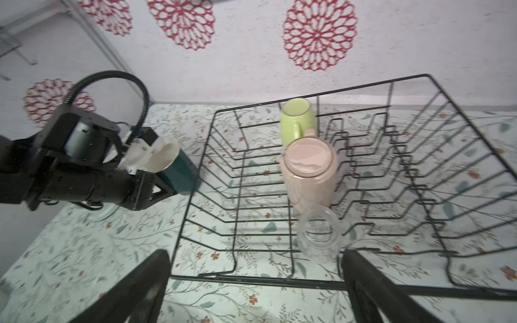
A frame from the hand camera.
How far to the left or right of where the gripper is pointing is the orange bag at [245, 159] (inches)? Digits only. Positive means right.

Not found.

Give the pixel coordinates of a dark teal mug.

[179, 173]

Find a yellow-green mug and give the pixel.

[296, 123]

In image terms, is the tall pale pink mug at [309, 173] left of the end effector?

Nope.

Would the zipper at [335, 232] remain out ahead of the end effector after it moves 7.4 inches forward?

No zipper visible.

